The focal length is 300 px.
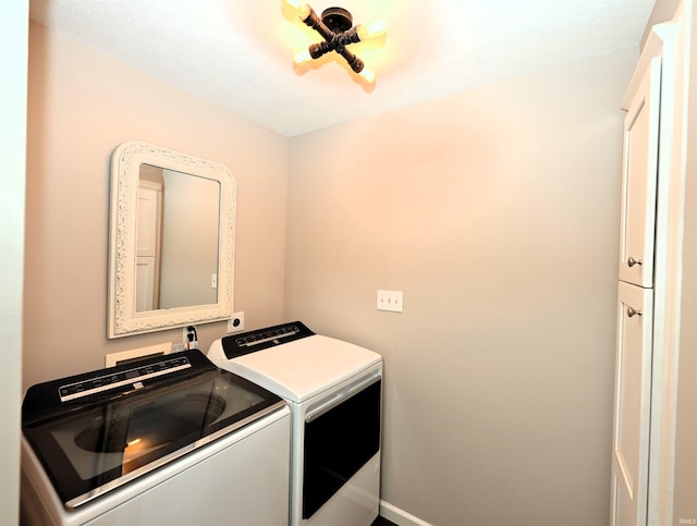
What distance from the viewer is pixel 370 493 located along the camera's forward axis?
163cm

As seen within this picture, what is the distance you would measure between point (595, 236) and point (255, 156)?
1874mm

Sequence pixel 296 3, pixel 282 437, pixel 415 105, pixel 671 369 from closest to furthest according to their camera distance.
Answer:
pixel 671 369 → pixel 296 3 → pixel 282 437 → pixel 415 105

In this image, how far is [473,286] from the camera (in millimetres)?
1490

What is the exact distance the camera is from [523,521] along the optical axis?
1.37 metres

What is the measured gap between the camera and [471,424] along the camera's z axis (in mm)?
1495

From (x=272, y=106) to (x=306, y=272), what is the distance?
1048 millimetres

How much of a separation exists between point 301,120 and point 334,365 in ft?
4.92

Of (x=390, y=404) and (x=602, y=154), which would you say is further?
(x=390, y=404)

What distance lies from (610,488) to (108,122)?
8.57 feet

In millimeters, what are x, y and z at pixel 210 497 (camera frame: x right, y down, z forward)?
(-424, 720, 927)

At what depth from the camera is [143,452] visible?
0.89 metres

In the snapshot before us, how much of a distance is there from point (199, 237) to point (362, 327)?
107cm

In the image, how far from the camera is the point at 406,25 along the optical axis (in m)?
1.12

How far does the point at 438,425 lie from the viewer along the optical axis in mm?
1583

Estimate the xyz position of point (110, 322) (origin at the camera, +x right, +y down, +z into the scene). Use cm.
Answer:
(-107, 27, 136)

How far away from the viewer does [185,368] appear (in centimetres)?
140

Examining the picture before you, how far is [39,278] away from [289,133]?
1569 mm

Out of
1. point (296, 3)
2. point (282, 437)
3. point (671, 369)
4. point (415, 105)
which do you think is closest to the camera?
point (671, 369)

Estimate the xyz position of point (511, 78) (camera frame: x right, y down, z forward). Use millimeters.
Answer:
(765, -865, 1416)

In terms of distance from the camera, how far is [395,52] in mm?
1276

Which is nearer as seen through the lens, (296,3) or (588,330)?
(296,3)
